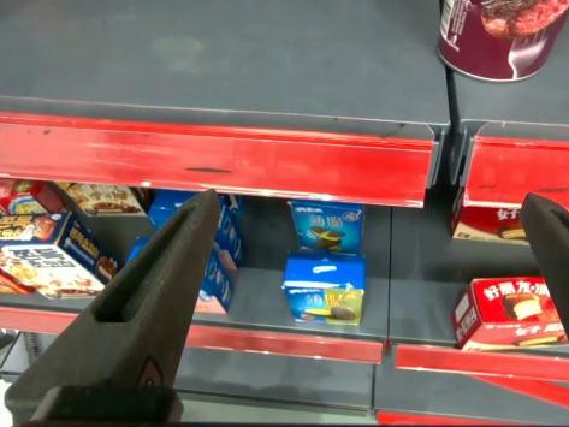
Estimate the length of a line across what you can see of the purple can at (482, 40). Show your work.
Actual size ≈ 6.2 cm
Edges: (439, 40), (555, 40)
Size in pixels = 555 − 439 = 116 px
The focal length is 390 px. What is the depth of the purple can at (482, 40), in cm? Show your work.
Distance = focal length × actual size ÷ size in pixels = 390 × 6.2 ÷ 116 = 20.8 cm
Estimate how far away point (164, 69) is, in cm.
24.2
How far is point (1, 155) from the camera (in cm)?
23.8
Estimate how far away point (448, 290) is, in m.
0.594
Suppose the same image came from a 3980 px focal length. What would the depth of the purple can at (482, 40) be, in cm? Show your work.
Distance = focal length × actual size ÷ size in pixels = 3980 × 6.2 ÷ 116 = 212.7 cm
